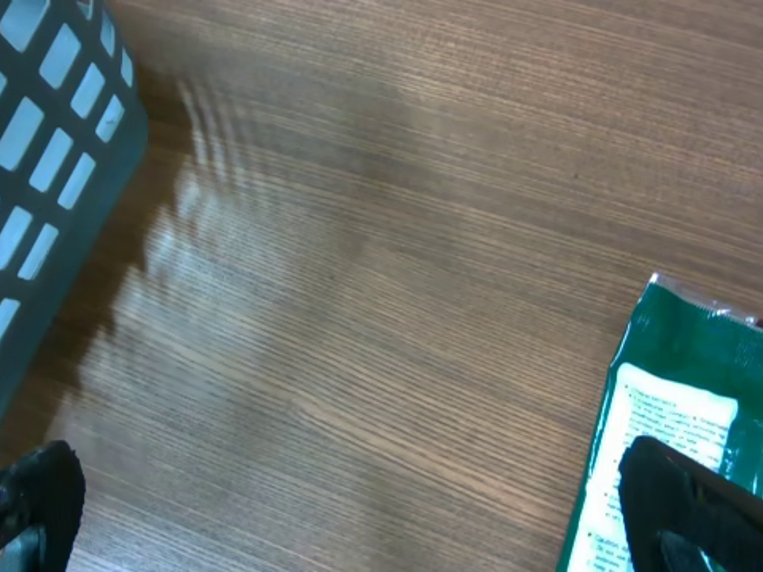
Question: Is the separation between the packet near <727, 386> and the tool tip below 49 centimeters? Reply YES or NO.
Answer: YES

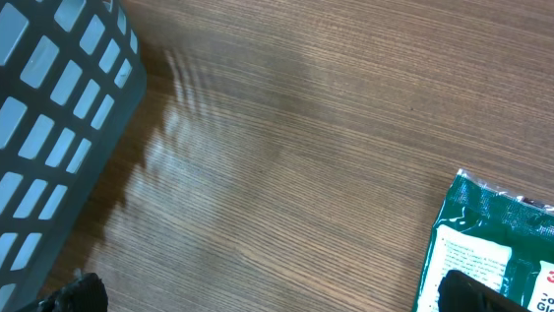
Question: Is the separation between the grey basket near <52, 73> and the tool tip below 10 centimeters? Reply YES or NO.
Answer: NO

